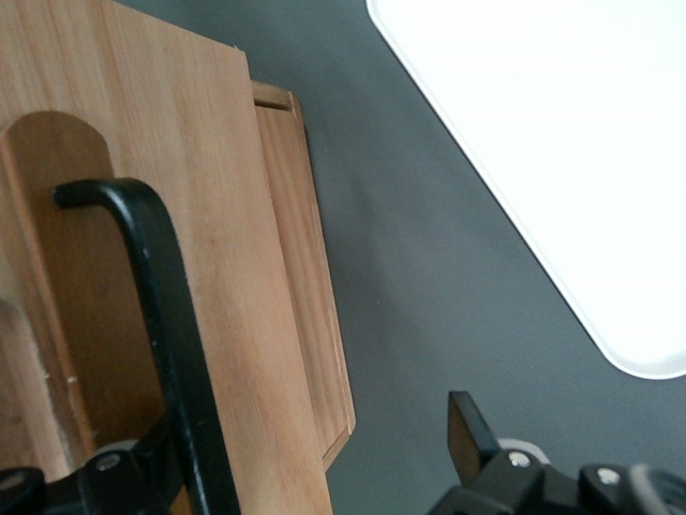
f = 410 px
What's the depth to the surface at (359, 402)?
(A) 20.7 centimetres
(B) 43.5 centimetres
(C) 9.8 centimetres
(B)

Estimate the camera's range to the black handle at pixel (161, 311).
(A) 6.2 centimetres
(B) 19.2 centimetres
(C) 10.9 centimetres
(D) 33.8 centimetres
(C)

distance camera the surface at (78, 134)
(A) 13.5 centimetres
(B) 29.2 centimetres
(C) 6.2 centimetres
(A)

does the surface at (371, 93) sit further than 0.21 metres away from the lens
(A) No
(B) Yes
(B)

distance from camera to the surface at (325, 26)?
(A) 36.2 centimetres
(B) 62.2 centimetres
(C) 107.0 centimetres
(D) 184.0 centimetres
(A)

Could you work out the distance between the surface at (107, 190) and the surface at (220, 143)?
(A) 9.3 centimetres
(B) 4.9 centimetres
(A)

